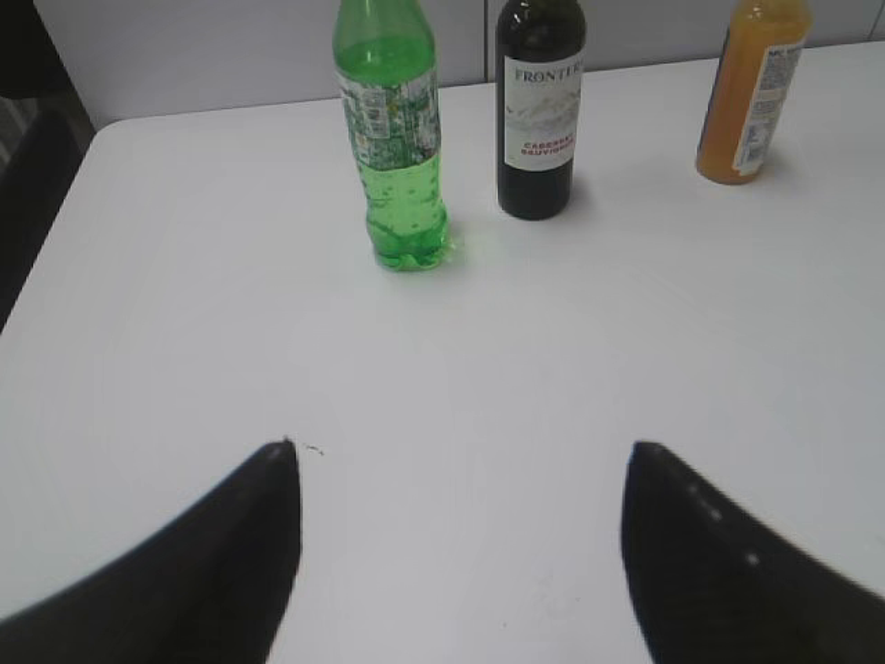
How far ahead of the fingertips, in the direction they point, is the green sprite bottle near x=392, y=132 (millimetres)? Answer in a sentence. Along the gripper's pointing direction, the green sprite bottle near x=392, y=132 lies ahead of the fingertips by 329 mm.
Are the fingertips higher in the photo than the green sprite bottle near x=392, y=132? No.
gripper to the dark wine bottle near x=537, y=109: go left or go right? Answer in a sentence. Horizontally, the dark wine bottle near x=537, y=109 is offset from the gripper to the right.
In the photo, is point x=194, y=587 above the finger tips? No.
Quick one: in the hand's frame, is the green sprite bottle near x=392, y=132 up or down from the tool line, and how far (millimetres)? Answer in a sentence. In the tool frame, the vertical correction needed to align with the green sprite bottle near x=392, y=132 is 30 mm up.
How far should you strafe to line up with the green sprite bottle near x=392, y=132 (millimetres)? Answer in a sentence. Measured sideways from the fingers, the position of the green sprite bottle near x=392, y=132 is 38 mm left.
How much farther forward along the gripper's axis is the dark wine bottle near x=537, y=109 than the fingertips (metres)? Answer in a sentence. In the pointing direction, the distance still to close between the jaws and the dark wine bottle near x=537, y=109 is 0.382 m.
